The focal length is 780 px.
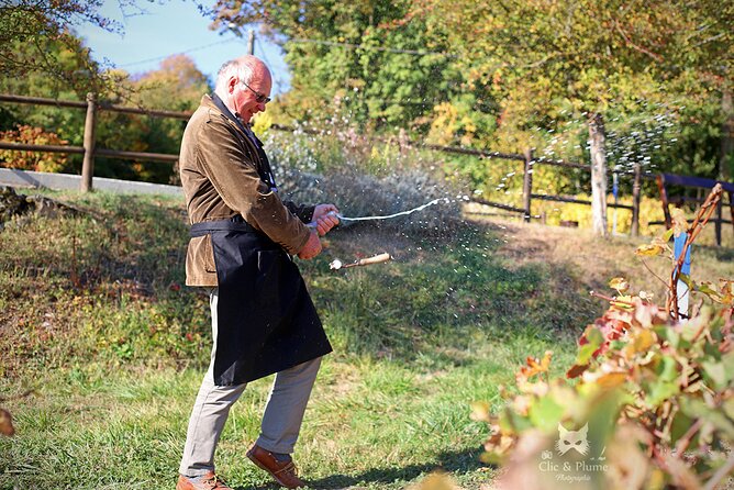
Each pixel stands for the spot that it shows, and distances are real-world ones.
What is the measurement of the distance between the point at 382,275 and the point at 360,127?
196 inches

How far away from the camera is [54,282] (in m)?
6.09

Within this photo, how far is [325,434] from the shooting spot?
4254mm

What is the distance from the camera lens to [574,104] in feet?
33.0

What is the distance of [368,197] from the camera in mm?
8844

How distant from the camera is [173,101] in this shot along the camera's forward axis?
16891 millimetres

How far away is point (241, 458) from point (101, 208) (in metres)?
4.61

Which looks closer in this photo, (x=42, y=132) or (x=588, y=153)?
(x=42, y=132)

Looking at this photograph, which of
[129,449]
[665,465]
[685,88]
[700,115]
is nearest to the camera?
[665,465]

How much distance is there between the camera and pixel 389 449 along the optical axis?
398 centimetres

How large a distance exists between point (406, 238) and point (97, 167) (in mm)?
7275

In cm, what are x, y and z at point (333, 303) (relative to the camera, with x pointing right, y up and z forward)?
(-28, -49, 659)

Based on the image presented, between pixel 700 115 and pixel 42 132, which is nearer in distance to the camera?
pixel 42 132

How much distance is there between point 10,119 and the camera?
11.9 metres

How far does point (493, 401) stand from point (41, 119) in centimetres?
1042

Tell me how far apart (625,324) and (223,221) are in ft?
5.99

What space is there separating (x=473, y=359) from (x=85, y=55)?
415 cm

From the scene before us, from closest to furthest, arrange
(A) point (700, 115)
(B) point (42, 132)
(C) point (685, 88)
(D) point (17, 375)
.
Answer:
1. (D) point (17, 375)
2. (C) point (685, 88)
3. (B) point (42, 132)
4. (A) point (700, 115)

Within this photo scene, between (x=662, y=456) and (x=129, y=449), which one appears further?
(x=129, y=449)

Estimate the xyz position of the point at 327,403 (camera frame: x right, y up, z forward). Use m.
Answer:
(-0.24, -0.96, 4.73)

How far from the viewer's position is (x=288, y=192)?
909cm

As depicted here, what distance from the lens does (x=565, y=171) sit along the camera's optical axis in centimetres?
1588

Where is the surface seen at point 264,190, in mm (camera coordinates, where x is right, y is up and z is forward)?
(-407, 216, 3107)
